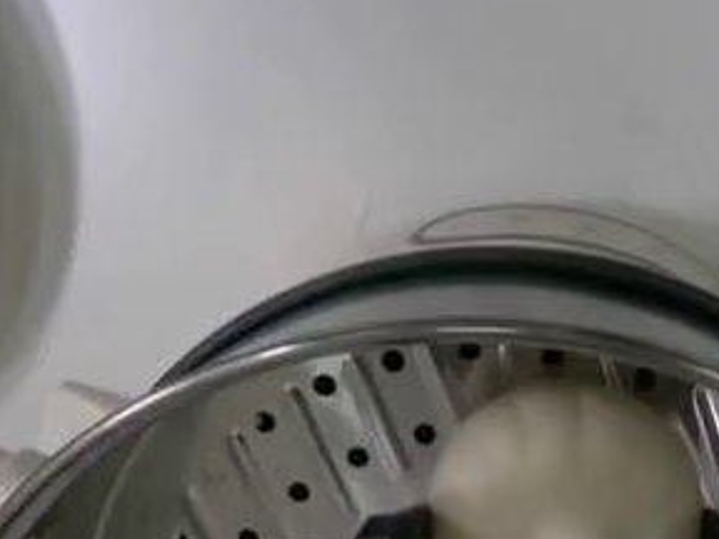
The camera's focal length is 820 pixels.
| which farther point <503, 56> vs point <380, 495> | point <503, 56> |
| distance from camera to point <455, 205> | 375 millimeters |
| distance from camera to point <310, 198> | 389 millimeters |
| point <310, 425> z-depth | 257 millimeters |
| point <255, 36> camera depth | 378 millimeters |
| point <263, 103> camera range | 384 millimeters |
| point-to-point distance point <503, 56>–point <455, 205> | 69 millimeters |
